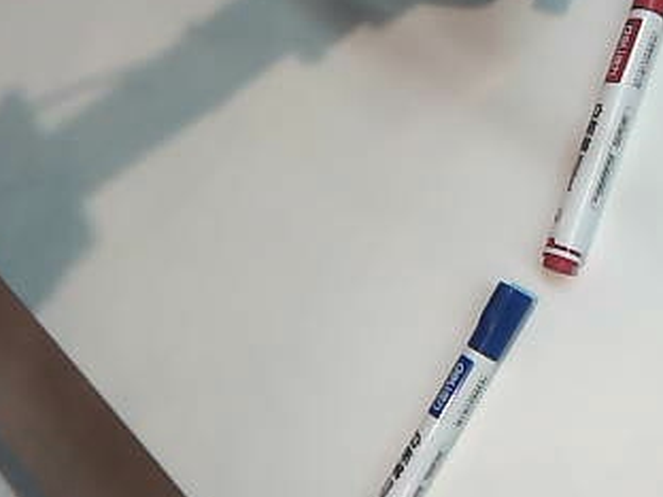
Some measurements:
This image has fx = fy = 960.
1. Estimate depth: point x=69, y=96. Use inches.
About 20.8 inches from the camera.
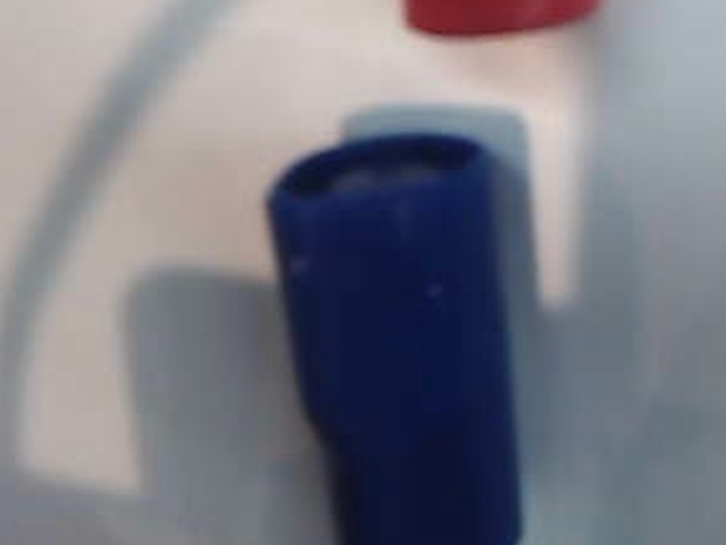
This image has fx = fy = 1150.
2. Estimate depth: point x=722, y=173. Use inches.
About 3.0 inches from the camera.
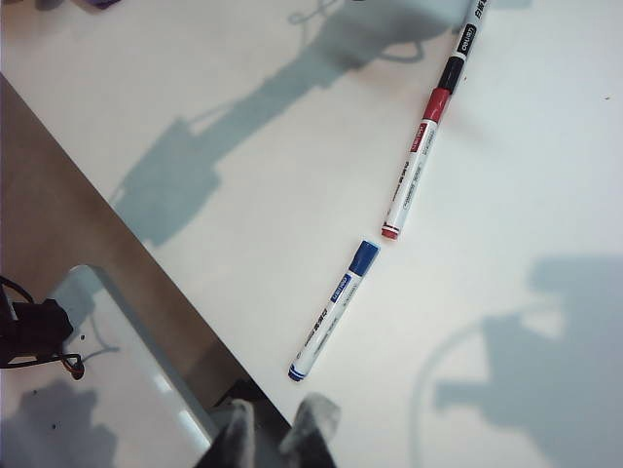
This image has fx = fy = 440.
3. Estimate depth: point x=162, y=54. Use inches.
About 21.7 inches from the camera.
